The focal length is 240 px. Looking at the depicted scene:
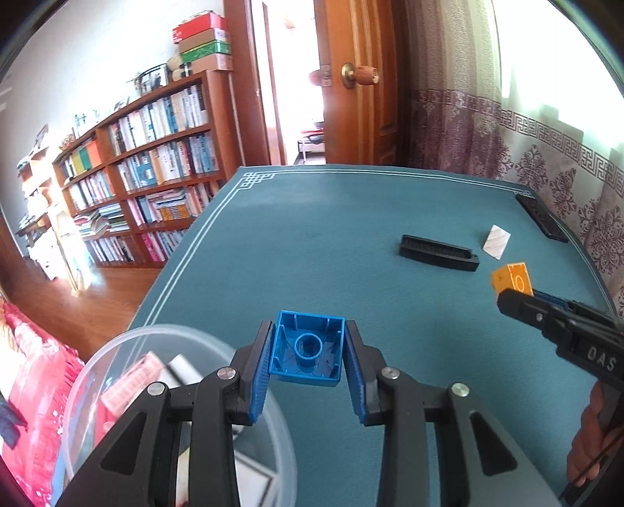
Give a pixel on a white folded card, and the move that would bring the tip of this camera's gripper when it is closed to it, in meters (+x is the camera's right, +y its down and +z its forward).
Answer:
[496,242], offset (0.256, -0.068, 0.119)

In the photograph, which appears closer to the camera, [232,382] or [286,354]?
[232,382]

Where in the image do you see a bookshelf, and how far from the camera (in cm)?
(148, 187), 109.7 cm

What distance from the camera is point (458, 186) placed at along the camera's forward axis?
16.19 inches

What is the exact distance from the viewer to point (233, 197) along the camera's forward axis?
1.392 feet

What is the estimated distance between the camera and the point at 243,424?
6.5cm

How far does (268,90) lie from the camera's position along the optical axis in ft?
3.348

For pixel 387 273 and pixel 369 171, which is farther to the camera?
pixel 369 171

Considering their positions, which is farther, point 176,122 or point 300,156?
point 300,156

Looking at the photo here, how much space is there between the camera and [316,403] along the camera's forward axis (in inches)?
6.32

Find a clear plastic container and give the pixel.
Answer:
(117, 351)

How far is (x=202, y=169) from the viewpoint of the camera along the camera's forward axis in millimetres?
1063

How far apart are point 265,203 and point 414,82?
0.804 meters

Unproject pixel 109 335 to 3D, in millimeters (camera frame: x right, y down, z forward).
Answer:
(-1179, 408, 1011)

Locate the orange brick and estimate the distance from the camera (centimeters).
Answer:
(512, 278), 12.3 centimeters

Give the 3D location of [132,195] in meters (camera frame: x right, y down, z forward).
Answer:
(-1.068, -0.430, 1.124)

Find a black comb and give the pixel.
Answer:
(439, 257)

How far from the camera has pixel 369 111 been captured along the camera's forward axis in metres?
0.581

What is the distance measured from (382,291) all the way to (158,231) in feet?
4.942

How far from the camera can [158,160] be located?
1.011m

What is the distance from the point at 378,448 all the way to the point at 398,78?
1.041 m

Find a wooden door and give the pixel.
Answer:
(363,86)

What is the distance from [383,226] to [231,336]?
23.8cm
